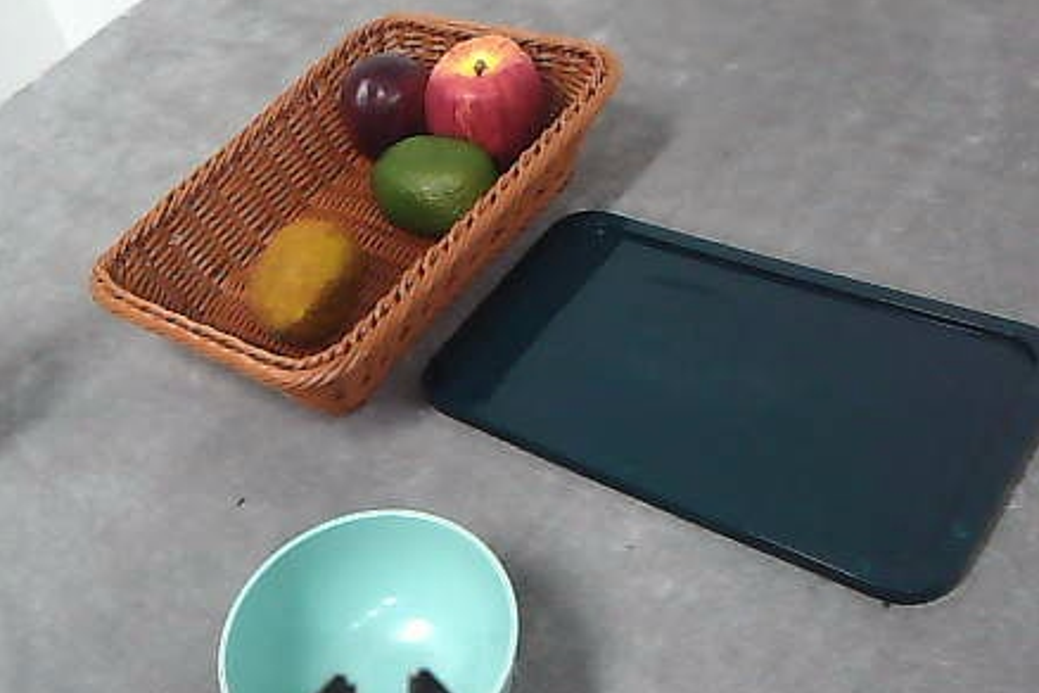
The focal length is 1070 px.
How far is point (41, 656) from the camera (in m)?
0.52
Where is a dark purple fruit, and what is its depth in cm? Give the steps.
Location: (387, 86)
Endpoints: (344, 120), (425, 80)
Apparent span = sqrt((425 - 344)^2 + (120 - 80)^2) = 90 px
True span: about 5.5 cm
Distance from the camera = focal length * true span / apparent span = 1070 * 5.5 / 90 = 65.4 cm
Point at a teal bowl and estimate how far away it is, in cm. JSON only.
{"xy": [375, 596], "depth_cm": 46.1}
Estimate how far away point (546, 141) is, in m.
0.58
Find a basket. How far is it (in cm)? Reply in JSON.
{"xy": [292, 164], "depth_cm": 66.8}
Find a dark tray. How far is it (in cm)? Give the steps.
Location: (850, 426)
Endpoints: (509, 277), (1011, 485)
Apparent span = sqrt((1011 - 509)^2 + (485 - 277)^2) = 543 px
True span: about 26.6 cm
Distance from the camera = focal length * true span / apparent span = 1070 * 26.6 / 543 = 52.4 cm
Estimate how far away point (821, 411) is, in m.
0.49
